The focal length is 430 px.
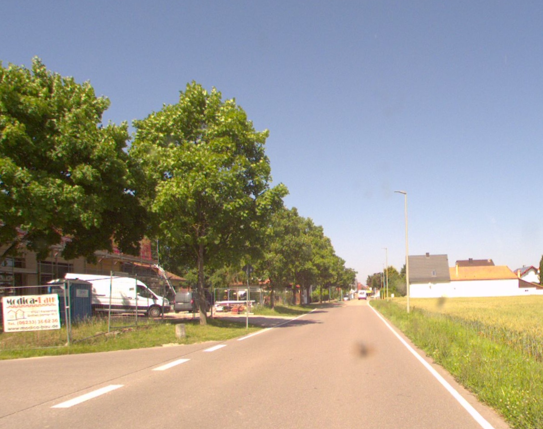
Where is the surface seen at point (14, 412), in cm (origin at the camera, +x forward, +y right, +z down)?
(636, -344, 270)

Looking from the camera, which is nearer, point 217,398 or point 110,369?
point 217,398

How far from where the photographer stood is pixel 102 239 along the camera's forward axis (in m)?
20.5

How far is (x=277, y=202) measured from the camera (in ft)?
68.7

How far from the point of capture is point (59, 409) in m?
6.42

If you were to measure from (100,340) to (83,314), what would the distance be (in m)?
5.61

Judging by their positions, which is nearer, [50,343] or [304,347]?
[304,347]

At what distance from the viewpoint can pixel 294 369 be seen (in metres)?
8.74

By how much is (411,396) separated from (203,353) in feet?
24.1

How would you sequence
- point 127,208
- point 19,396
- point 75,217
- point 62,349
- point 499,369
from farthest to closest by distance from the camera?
point 127,208 > point 75,217 > point 62,349 > point 19,396 > point 499,369

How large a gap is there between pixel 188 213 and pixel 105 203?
414cm

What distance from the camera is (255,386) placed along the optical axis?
726 centimetres

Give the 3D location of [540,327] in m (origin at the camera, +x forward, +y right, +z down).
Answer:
(8.56, 6.01, 2.42)

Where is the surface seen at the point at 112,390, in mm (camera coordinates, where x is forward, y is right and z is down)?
(7583, -2616, 2941)

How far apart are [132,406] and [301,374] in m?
3.11

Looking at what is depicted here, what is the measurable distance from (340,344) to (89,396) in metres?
7.53

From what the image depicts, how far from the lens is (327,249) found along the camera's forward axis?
2314 inches

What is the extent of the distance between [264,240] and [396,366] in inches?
467

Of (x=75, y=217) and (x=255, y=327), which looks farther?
(x=255, y=327)

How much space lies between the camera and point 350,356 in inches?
404

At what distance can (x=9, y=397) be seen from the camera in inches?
293

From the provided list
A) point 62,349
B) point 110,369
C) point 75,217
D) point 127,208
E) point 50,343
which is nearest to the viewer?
point 110,369

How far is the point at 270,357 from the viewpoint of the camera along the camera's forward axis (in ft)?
35.0
